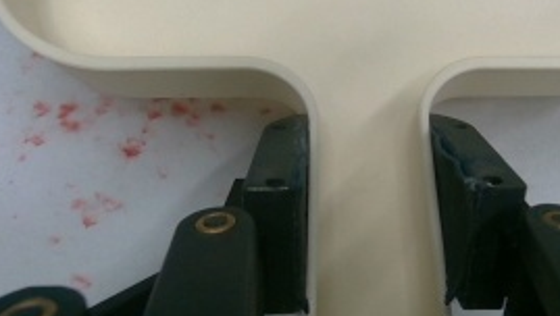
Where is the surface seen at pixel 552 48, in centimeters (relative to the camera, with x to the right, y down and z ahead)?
(6.8, -2.7, 10.6)

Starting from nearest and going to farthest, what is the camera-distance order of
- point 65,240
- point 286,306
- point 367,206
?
1. point 286,306
2. point 367,206
3. point 65,240

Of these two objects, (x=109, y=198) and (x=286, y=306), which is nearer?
(x=286, y=306)

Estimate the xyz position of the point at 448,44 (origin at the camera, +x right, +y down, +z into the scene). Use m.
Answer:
(0.041, -0.028, 0.108)

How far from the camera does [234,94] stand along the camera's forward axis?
107mm

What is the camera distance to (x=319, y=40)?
11.2 cm

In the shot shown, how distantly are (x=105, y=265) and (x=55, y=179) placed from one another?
0.089 feet

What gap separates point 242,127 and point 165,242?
0.120 ft

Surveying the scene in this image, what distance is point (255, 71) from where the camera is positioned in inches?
3.69

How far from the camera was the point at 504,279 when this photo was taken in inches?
2.61

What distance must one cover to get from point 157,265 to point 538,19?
11.5 centimetres

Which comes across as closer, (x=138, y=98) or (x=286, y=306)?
(x=286, y=306)

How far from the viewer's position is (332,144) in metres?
0.104

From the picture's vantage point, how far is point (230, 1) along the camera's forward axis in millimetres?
118

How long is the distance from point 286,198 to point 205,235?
0.013m

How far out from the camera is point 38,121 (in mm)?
133

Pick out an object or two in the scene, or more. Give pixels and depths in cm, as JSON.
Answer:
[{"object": "handle", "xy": [373, 225], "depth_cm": 9.6}]

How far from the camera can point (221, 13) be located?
11.6cm
